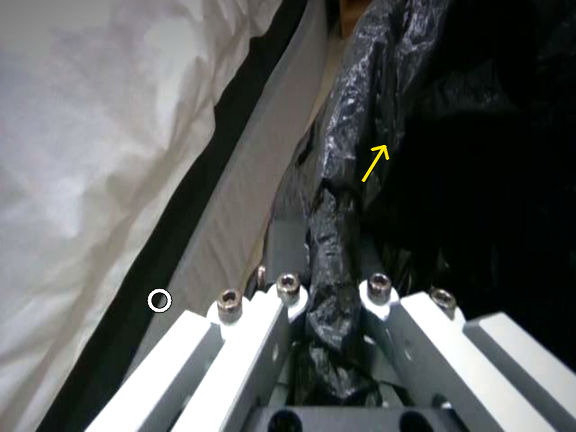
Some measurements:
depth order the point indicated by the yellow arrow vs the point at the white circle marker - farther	The point at the white circle marker.
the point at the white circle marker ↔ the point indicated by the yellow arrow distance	16.0 in.
